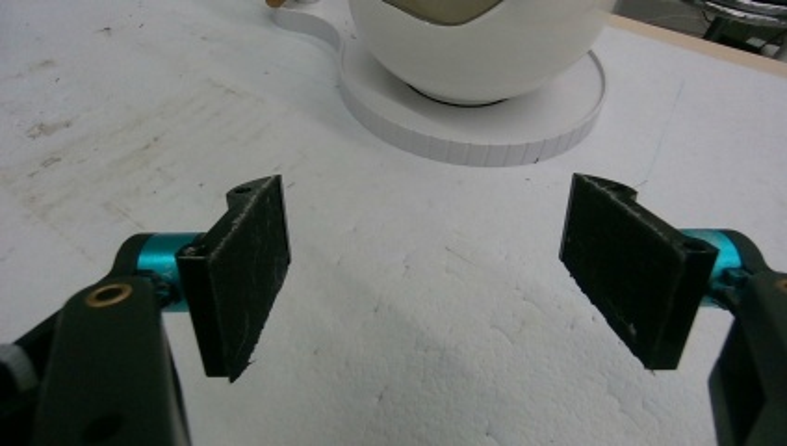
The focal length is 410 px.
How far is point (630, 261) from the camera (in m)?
0.085
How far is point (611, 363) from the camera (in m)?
0.149
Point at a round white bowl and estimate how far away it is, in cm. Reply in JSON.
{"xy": [476, 62], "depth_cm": 17.7}
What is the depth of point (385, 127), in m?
0.220
